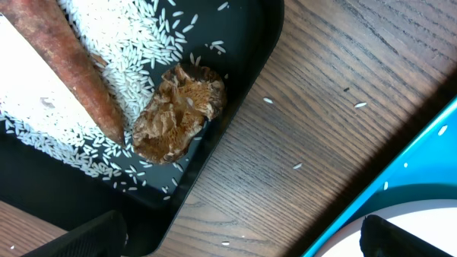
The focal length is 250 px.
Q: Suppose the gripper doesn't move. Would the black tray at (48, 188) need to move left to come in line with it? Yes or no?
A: No.
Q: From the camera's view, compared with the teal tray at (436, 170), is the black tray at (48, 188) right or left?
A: Left.
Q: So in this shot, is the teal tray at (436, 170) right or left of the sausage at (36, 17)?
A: Right.
